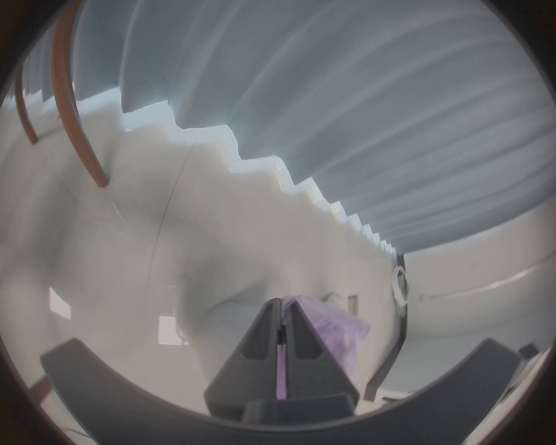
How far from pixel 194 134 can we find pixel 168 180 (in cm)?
17.9

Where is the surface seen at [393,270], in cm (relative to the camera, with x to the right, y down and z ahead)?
(117.7, 47.4, 125.3)

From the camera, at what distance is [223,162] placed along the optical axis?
0.431m

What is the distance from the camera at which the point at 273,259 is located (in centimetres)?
46.4

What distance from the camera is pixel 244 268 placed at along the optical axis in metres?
0.390

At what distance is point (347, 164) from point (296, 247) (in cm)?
36.4

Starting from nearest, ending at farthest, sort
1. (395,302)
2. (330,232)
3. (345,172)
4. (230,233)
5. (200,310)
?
1. (200,310)
2. (230,233)
3. (345,172)
4. (330,232)
5. (395,302)

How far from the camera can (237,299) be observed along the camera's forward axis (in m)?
0.352

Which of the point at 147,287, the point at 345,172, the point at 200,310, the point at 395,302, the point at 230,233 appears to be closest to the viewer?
the point at 147,287

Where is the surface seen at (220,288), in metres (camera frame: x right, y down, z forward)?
(-0.139, 0.157, 0.331)

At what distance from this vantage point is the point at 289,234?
1.773 ft

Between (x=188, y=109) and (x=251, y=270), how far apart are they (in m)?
0.441

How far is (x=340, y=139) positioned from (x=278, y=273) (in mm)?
432

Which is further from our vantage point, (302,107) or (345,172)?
(345,172)

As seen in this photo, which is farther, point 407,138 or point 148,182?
point 407,138

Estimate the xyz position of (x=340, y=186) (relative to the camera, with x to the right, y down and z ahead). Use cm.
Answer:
(25.3, -15.0, 57.6)

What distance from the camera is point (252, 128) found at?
12.47 inches

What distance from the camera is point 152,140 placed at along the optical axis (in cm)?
29.3

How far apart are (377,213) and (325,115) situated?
0.641 metres

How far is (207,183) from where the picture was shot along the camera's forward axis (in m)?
0.382

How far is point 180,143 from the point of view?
34.9 centimetres

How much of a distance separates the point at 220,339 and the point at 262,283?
0.187 meters
